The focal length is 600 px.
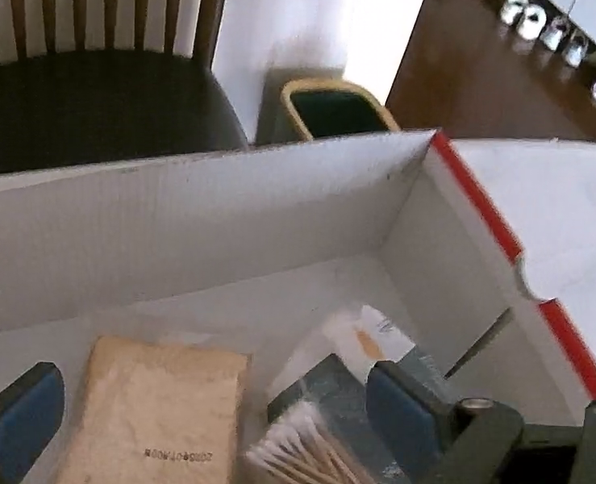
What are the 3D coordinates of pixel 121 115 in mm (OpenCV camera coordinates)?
(-273, -198, 903)

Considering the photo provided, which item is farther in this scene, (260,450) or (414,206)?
(414,206)

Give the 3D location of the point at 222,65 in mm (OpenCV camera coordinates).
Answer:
(-152, -364, 1208)

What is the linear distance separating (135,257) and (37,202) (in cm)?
6.9

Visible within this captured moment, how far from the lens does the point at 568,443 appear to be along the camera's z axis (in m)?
0.088

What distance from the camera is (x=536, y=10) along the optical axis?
2.318m

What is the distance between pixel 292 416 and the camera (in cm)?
27.3

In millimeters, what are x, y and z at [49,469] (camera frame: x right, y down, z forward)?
(-120, 114, 267)

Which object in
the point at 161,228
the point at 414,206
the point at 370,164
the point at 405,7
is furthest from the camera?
the point at 405,7

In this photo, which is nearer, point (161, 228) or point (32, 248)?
point (32, 248)

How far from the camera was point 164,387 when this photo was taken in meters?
0.271

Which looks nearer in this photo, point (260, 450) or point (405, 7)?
point (260, 450)

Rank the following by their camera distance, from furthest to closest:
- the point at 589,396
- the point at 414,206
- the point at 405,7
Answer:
1. the point at 405,7
2. the point at 414,206
3. the point at 589,396

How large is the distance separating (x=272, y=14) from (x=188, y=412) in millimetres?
1038

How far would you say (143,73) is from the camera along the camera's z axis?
97.9 centimetres

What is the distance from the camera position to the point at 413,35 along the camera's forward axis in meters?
2.178

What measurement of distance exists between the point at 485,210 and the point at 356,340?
0.095 metres

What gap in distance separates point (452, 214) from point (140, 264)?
0.169 meters

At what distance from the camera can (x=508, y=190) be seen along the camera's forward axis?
479mm

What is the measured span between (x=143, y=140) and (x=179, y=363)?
0.654m

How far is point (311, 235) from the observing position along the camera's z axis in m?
0.353

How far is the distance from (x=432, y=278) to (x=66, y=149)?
2.133ft

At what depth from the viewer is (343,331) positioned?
28.1 cm
